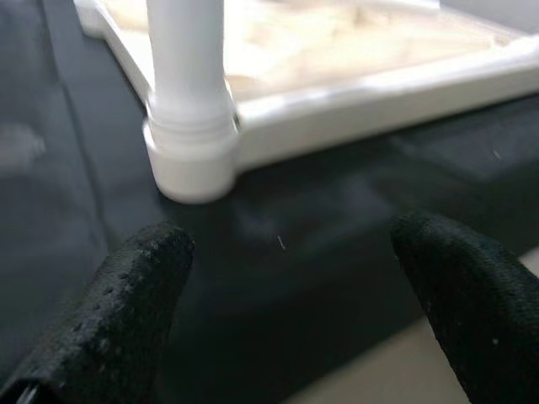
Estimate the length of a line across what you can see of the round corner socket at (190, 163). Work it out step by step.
Real size ≈ 4.9 cm
Opposite edges: (151, 161), (235, 166)
Size in the image = sqrt((235 - 151)^2 + (166 - 161)^2) = 84 px
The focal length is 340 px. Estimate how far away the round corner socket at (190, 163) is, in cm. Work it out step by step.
Distance from the camera = focal length * real size / size in the image = 340 * 4.9 / 84 = 19.8 cm
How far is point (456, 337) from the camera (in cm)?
7.2
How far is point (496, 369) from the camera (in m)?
0.06
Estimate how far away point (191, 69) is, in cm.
16.1
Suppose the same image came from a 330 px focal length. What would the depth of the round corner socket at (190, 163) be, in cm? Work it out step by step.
Distance from the camera = focal length * real size / size in the image = 330 * 4.9 / 84 = 19.3 cm
